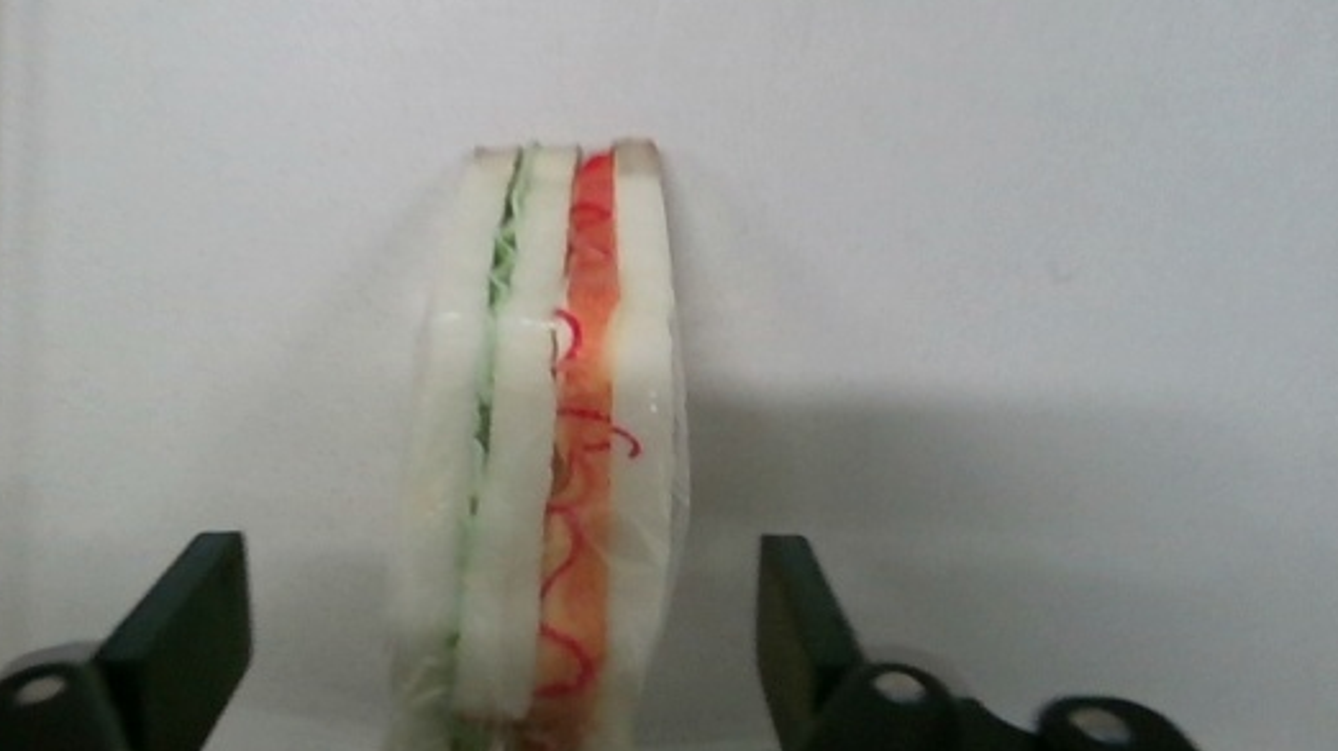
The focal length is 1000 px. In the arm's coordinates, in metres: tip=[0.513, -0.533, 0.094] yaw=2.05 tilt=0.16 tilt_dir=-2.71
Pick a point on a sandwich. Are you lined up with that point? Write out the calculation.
Sandwich: pixel (539, 485)
Going straight down, the gripper lands at: (512, 547)
Error right in the image ≈ 0.005 m
Error up in the image ≈ 0.010 m
Image right, in the arm's axes = (cos(yaw), sin(yaw)) = (cos(2.05), sin(2.05)) = (-0.461, 0.887)
Image up, in the arm's axes = (-sin(yaw), cos(yaw)) = (-0.887, -0.461)
Move = error right × image right + error up × image up = 0.005 × (-0.461, 0.887) + 0.010 × (-0.887, -0.461) = (-0.011, 0.000) m
Goal = tip + move = (0.513, -0.533) + (-0.011, 0.000) = (0.502, -0.533) m
Distance to move = √((-0.011)² + 0.000²) = 0.011 m
Lined up (within 0.02 m)? 0.011 < 0.02, so yes
